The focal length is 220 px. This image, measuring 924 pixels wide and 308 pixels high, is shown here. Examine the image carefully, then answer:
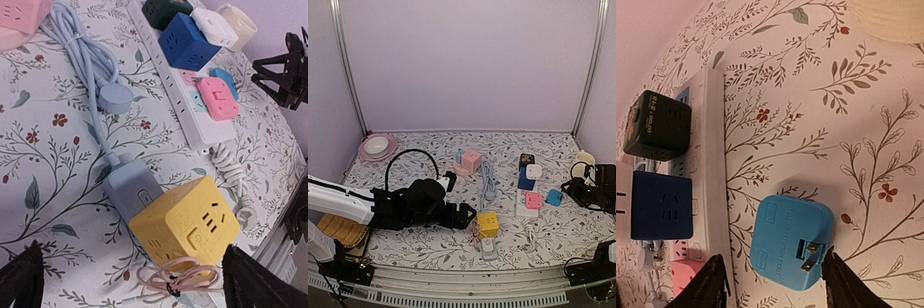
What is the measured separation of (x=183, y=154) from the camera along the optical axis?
0.931 ft

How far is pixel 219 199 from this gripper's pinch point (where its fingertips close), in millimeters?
99

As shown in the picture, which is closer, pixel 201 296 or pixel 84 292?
pixel 84 292

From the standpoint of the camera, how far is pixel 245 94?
44.0 cm

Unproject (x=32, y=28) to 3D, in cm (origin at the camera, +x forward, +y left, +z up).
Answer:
(19.4, 13.5, 14.5)

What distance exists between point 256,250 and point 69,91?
0.345m

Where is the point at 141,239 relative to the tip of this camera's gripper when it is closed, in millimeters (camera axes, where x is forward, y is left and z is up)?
(80, 1, -21)

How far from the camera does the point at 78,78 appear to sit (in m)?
0.245

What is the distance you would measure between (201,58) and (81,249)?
27.9 cm

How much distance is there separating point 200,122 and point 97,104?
0.130 metres

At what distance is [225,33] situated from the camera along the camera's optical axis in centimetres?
25.4

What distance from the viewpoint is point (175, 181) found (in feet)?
0.858

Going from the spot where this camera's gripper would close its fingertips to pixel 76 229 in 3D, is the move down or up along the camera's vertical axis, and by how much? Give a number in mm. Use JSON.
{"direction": "down", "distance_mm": 20}

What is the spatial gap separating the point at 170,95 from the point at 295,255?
0.386m

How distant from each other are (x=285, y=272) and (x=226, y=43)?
0.393 meters

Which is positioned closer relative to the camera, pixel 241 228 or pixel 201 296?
pixel 201 296

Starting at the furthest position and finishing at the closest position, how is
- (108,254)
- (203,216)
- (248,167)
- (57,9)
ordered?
(248,167), (57,9), (108,254), (203,216)

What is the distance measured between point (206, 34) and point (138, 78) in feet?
0.370

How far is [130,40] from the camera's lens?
319 millimetres

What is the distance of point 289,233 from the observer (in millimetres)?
351

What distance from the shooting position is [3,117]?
0.601ft

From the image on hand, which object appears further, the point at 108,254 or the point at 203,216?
the point at 108,254

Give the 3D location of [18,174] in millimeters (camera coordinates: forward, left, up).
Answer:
(175, 125, -19)

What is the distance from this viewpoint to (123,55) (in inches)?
11.74

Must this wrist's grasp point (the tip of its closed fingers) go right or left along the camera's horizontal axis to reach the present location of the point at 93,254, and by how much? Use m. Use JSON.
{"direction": "left", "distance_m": 0.046}

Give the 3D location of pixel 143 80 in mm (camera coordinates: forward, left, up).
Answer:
(298, 13, 105)

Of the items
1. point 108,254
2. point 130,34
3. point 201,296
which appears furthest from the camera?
point 130,34
